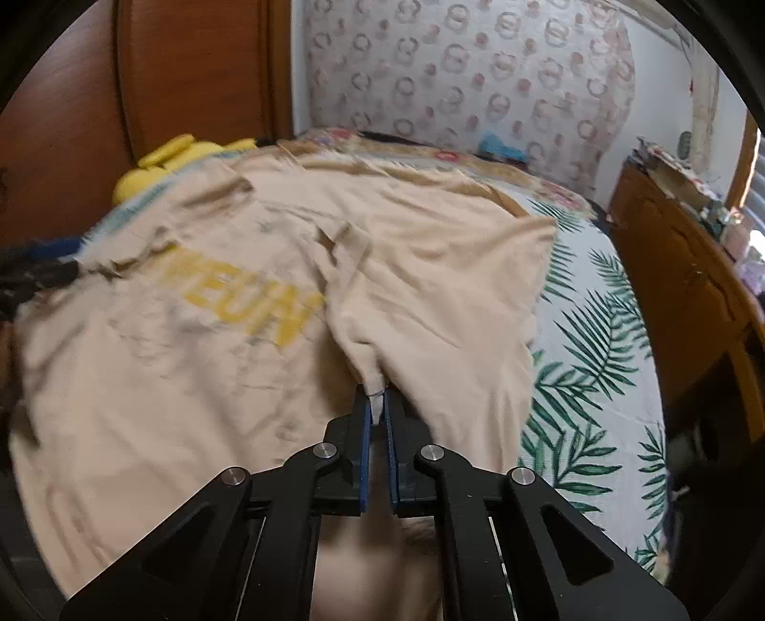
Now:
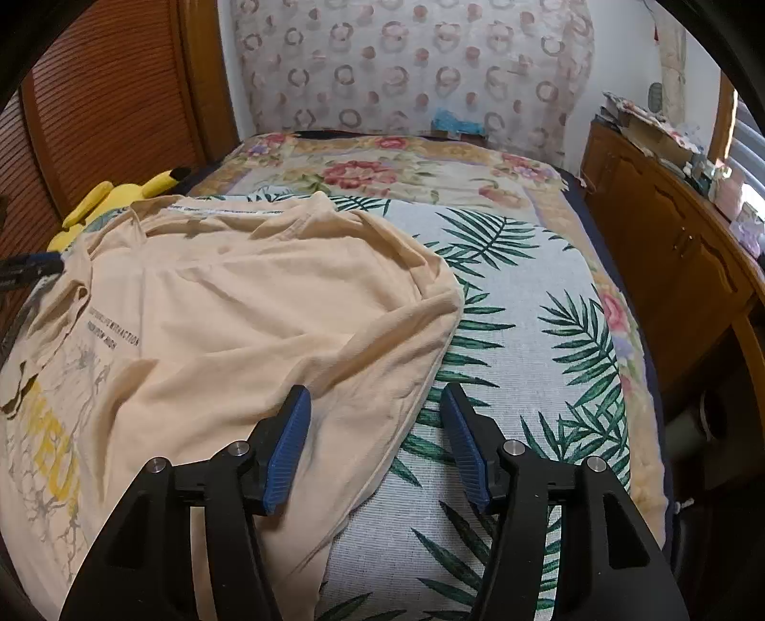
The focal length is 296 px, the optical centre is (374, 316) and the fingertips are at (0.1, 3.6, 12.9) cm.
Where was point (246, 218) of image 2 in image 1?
[404, 171]
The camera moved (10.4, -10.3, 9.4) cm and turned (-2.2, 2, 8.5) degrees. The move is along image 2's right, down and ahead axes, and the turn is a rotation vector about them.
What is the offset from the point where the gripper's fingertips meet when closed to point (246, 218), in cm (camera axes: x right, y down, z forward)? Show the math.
Match in image 1: (404, 171)
Lens distortion: too large to triangulate
Estimated depth ~ 21.5 cm
Right of the camera ~ -10.4 cm
Down from the camera ~ -8.0 cm
Offset = (right, down, depth) - fingertips = (-10.4, -8.0, 21.5) - (0.1, 3.6, 12.9) = (-10.5, -11.6, 8.6) cm
Between the fingers? no
